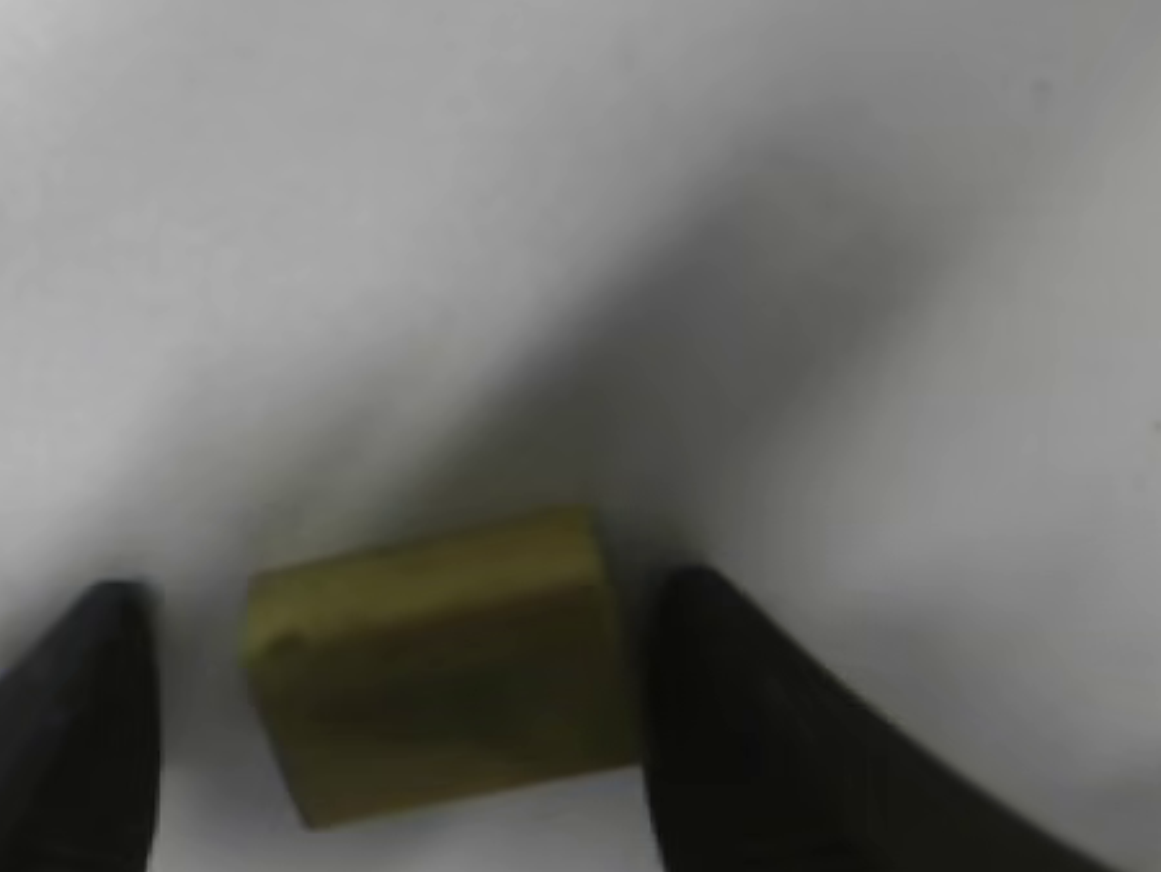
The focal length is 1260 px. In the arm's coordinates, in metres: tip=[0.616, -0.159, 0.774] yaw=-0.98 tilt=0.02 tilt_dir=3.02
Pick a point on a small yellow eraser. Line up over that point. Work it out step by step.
Small yellow eraser: at (439, 664)
Going straight down, the gripper lands at: (405, 680)
Gap right in the picture ≈ 0.003 m
Gap up in the picture ≈ 0.009 m
Picture right, in the arm's axes = (cos(yaw), sin(yaw)) = (cos(-0.98), sin(-0.98)) = (0.557, -0.830)
Picture up, in the arm's axes = (-sin(yaw), cos(yaw)) = (0.830, 0.557)
Move = gap right × picture right + gap up × picture up = 0.003 × (0.557, -0.830) + 0.009 × (0.830, 0.557) = (0.009, 0.003) m
New position = tip + move = (0.616, -0.159) + (0.009, 0.003) = (0.625, -0.156) m
Distance to move = √(0.009² + 0.003²) = 0.009 m
Lined up to begin with (within 0.02 m)? 0.009 < 0.02, so yes
